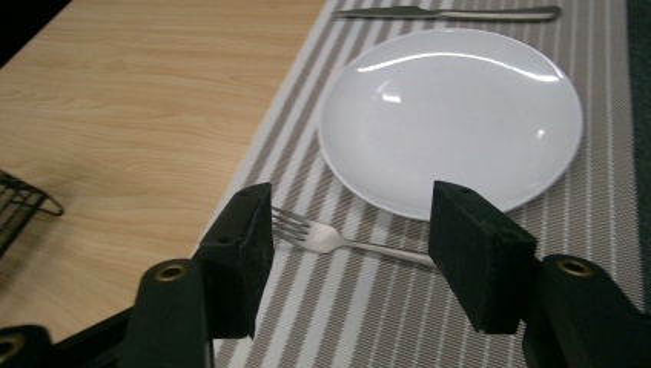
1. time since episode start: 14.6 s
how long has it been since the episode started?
14.6 s
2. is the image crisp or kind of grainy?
a bit soft and grainy
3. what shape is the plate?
round
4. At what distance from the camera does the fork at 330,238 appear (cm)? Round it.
25 centimetres
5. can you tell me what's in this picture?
a gripper is over a striped placemat set with a white plate, a fork and a knife on a wooden table, with part of a black wire object at the left edge.
